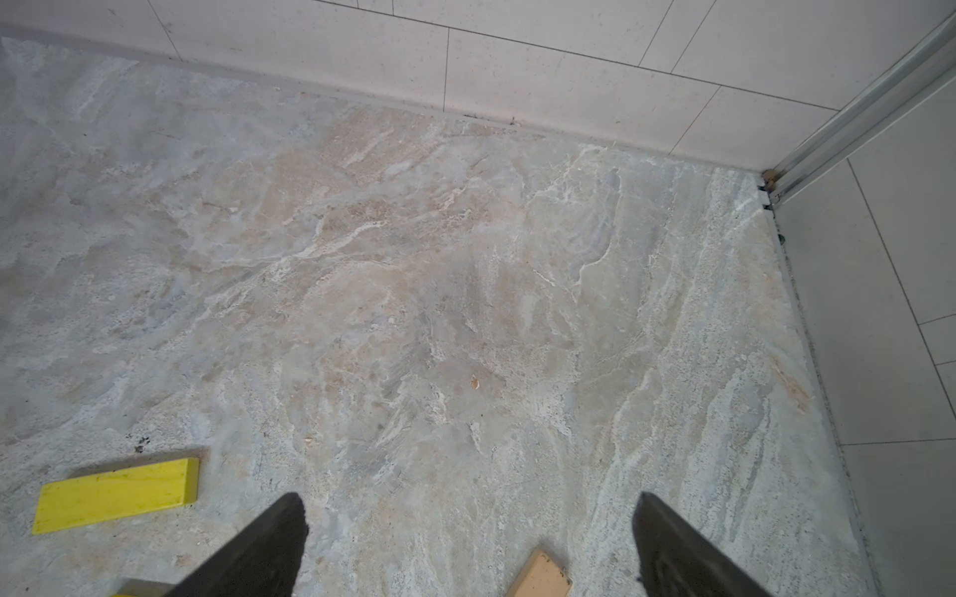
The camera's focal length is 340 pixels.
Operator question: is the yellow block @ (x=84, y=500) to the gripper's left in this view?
yes
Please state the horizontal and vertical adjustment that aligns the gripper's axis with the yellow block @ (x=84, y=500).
left: 26 cm, then down: 12 cm
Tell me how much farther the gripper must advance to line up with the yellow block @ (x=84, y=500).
9 cm
